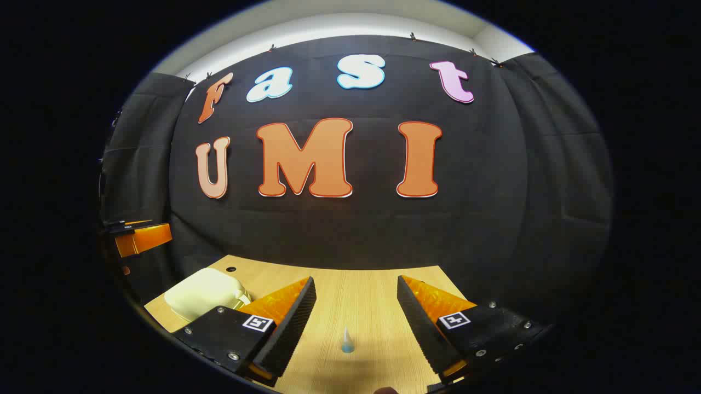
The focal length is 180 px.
> Which is at less depth: point (x=300, y=71) or point (x=494, y=233)? Format: JSON
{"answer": "point (x=300, y=71)"}
> Estimate the real-world distance between point (x=349, y=155) and the wooden table at (x=361, y=290). (Unit: cm) Format: JSON
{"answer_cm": 56.1}
> Report the depth value at the wooden table at (x=361, y=290). (Unit: cm) Format: JSON
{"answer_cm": 58.3}
> At what distance from the camera does point (x=349, y=155) appear? (Unit: cm) Format: JSON
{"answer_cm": 60.6}
> What's the depth of point (x=343, y=221) in this frame? (Unit: cm) Format: JSON
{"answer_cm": 67.7}
> what depth is point (x=286, y=138) at
(Unit: cm) Format: JSON
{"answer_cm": 59.2}
> Estimate how far point (x=343, y=221) lies from point (x=300, y=71) in the physical scene. (Unit: cm) Format: JSON
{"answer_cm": 76.0}
> Give me the range from the camera to point (x=251, y=95). (Unit: cm) Format: JSON
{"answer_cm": 56.9}
